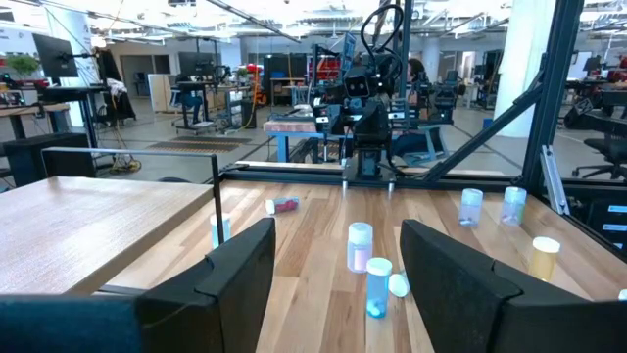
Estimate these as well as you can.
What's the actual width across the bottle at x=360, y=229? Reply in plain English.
The span of the bottle at x=360, y=229 from edge to edge is 3.2 centimeters.

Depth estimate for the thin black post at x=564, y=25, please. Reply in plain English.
From where the picture was taken, the thin black post at x=564, y=25 is about 59.0 centimeters away.

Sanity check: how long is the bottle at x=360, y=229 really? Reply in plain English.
Tip to tip, the bottle at x=360, y=229 measures about 6.7 centimeters.

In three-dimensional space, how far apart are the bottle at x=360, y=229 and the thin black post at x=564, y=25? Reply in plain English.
Between the bottle at x=360, y=229 and the thin black post at x=564, y=25, the distance is 56.9 centimeters.

